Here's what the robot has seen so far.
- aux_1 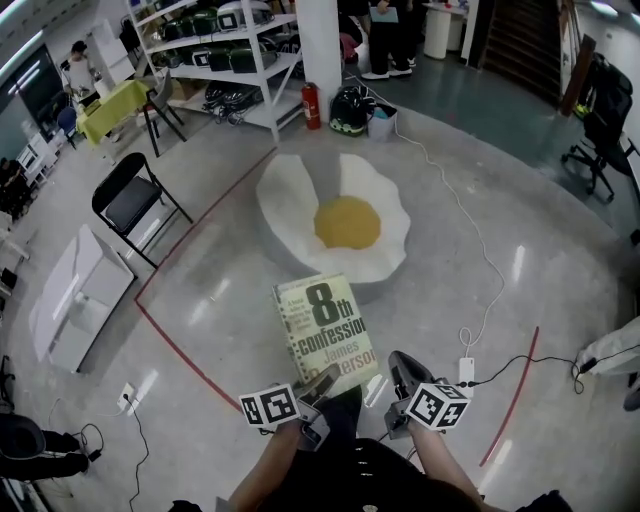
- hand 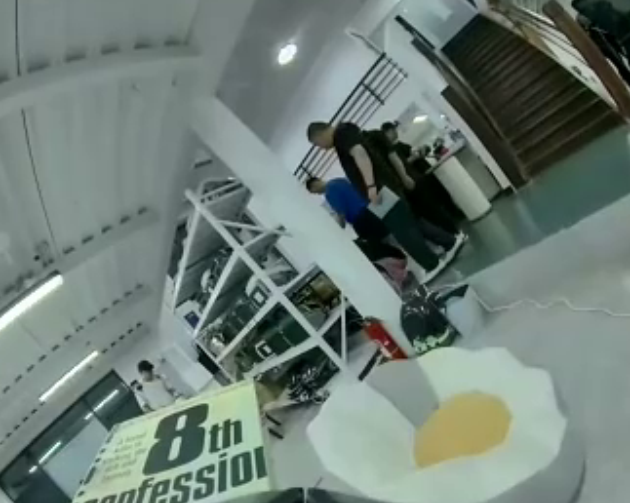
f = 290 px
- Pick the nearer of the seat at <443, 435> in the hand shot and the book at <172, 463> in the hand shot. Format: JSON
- {"value": "book"}
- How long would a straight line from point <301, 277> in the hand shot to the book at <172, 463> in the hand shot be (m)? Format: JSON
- {"value_m": 2.09}
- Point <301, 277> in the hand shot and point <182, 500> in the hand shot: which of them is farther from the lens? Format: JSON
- {"value": "point <301, 277> in the hand shot"}
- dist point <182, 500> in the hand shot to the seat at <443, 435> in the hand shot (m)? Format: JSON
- {"value_m": 1.00}
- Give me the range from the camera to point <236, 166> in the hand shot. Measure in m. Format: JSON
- {"value_m": 2.46}
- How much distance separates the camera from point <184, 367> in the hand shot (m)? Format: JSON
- {"value_m": 5.63}
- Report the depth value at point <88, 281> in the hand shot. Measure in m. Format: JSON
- {"value_m": 3.46}
